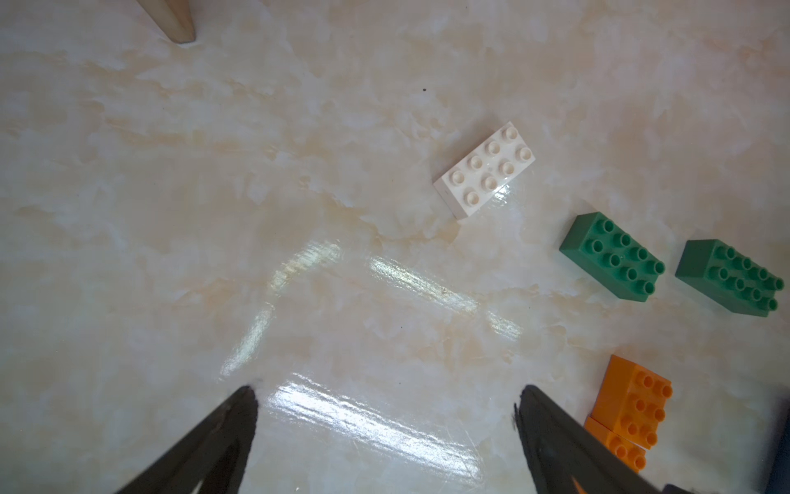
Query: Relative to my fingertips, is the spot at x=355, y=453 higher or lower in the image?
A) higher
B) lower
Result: B) lower
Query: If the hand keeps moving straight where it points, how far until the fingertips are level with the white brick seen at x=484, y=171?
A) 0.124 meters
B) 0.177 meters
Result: A) 0.124 meters
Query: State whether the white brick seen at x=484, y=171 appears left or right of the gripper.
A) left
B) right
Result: B) right
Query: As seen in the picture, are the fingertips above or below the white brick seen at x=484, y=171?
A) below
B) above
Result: A) below
